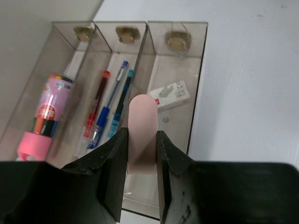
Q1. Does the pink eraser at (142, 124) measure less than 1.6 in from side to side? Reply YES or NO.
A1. YES

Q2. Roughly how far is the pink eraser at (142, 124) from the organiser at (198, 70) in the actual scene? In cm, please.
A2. 17.4

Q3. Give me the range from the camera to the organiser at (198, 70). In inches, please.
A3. 10.8

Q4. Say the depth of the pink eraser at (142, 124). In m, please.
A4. 0.137

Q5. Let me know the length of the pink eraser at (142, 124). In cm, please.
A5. 5.9

